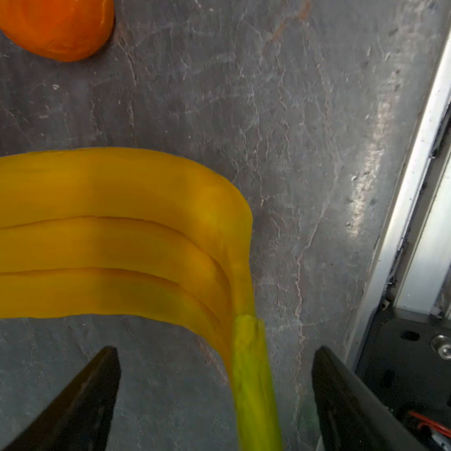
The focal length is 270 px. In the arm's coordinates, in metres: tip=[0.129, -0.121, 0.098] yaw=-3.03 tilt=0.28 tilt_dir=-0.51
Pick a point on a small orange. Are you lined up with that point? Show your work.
Small orange: pixel (53, 14)
Going straight down, the gripper lands at: (242, 248)
Error right in the picture ≈ -0.087 m
Error up in the picture ≈ 0.119 m
Picture right, in the arm's axes = (cos(yaw), sin(yaw)) = (cos(-3.03), sin(-3.03)) = (-0.994, -0.111)
Picture up, in the arm's axes = (-sin(yaw), cos(yaw)) = (0.111, -0.994)
Move = error right * picture right + error up * picture up = -0.087 * (-0.994, -0.111) + 0.119 * (0.111, -0.994) = (0.100, -0.109) m
Goal = tip + move = (0.129, -0.121) + (0.100, -0.109) = (0.229, -0.230) m
Distance to move = sqrt(0.100^2 + (-0.109)^2) = 0.148 m
Lined up (within 0.02 m)? 0.148 >= 0.02, so no
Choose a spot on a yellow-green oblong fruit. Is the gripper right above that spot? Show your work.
Yellow-green oblong fruit: pixel (79, 242)
Going straight down, the gripper lands at: (242, 248)
Error right in the picture ≈ -0.091 m
Error up in the picture ≈ 0.012 m
Picture right, in the arm's axes = (cos(yaw), sin(yaw)) = (cos(-3.03), sin(-3.03)) = (-0.994, -0.111)
Picture up, in the arm's axes = (-sin(yaw), cos(yaw)) = (0.111, -0.994)
Move = error right * picture right + error up * picture up = -0.091 * (-0.994, -0.111) + 0.012 * (0.111, -0.994) = (0.092, -0.002) m
Goal = tip + move = (0.129, -0.121) + (0.092, -0.002) = (0.221, -0.123) m
Distance to move = sqrt(0.092^2 + (-0.002)^2) = 0.092 m
Lined up (within 0.02 m)? 0.092 >= 0.02, so no
